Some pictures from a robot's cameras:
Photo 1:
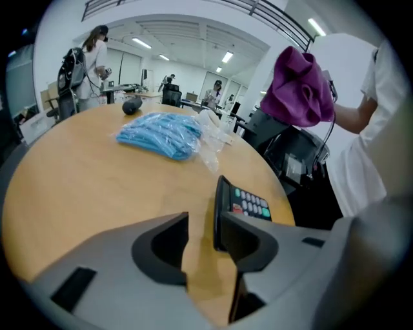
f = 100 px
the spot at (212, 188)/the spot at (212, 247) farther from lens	The spot at (212, 188)
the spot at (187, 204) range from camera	6 in
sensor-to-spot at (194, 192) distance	7 in
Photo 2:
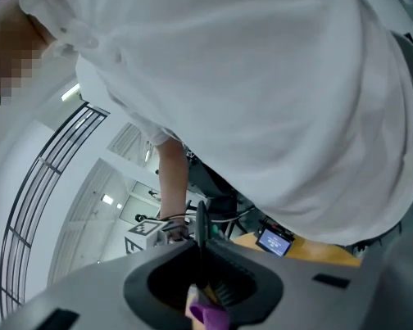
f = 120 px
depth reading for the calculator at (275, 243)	14 in
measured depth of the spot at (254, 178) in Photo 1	11 in
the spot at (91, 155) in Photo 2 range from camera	68 in
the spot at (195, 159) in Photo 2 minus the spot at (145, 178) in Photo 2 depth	-32 in
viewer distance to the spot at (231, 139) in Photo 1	16 in
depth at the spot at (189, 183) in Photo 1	8 in
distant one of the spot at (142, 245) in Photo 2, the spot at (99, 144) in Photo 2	The spot at (99, 144) in Photo 2
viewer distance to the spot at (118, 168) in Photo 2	76 in
